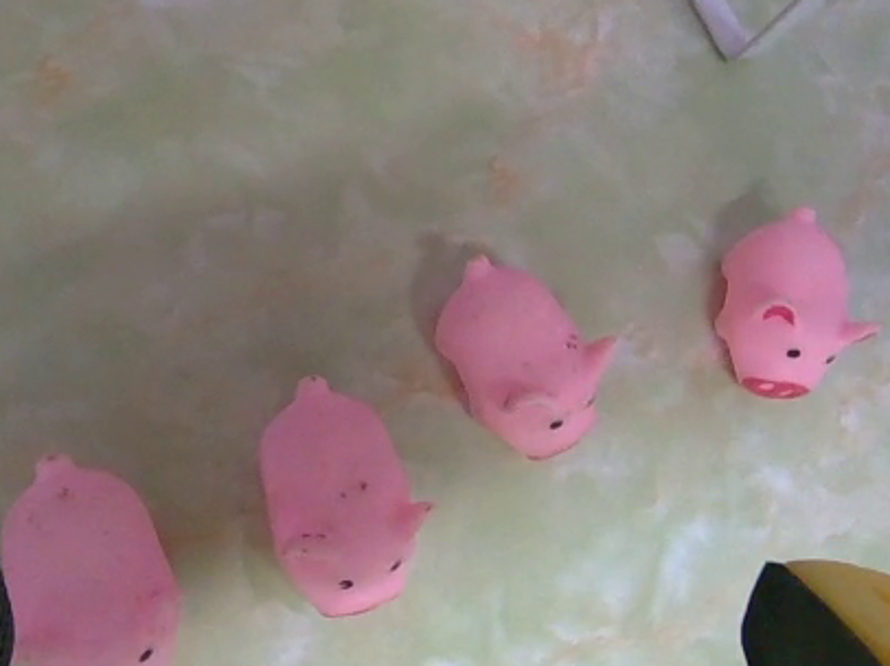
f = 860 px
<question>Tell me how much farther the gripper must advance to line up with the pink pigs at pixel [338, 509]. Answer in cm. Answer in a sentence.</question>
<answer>Only counting the approach direction, the pink pigs at pixel [338, 509] is forward of the fingertip plane by 6.2 cm.</answer>
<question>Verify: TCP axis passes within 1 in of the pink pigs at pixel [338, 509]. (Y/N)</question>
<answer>N</answer>
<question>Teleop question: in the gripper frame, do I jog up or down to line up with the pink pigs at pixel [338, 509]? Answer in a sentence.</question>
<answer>For pointing at the pink pigs at pixel [338, 509], the required vertical shift in the gripper frame is down.</answer>
